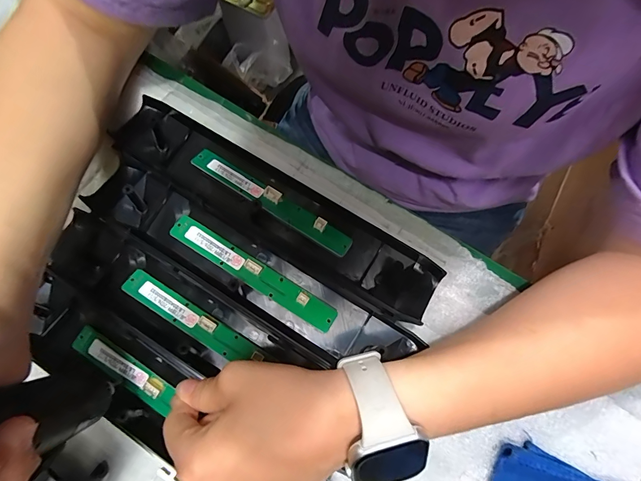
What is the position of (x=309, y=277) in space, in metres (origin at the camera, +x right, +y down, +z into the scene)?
(-0.009, 0.028, 0.267)

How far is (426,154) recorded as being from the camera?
1.129ft

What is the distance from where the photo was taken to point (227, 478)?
16.8 centimetres

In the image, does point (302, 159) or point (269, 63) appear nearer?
point (302, 159)

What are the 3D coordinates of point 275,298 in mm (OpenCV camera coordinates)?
(-33, 42, 259)

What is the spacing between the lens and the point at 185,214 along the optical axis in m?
0.27

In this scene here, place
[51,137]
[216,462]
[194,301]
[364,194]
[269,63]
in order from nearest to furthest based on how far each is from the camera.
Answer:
[216,462] → [51,137] → [194,301] → [364,194] → [269,63]

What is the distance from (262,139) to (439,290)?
0.18 metres

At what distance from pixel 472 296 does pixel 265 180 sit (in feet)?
0.58

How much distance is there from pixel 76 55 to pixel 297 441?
265 millimetres

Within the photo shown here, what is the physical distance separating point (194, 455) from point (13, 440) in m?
0.07

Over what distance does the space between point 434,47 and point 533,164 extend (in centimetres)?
14.0

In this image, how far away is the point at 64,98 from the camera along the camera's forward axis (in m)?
0.21

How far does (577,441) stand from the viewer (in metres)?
0.26

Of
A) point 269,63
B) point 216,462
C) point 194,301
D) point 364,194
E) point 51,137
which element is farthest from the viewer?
point 269,63

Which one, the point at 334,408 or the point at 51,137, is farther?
the point at 51,137

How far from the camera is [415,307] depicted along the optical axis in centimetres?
26.1

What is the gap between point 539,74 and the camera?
8.46 inches

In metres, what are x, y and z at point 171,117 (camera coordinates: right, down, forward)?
(-0.125, -0.103, 0.296)

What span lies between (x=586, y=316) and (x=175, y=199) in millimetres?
281

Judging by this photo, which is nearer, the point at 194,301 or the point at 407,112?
the point at 194,301

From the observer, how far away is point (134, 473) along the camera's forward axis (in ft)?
0.80

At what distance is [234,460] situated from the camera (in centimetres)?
16.9
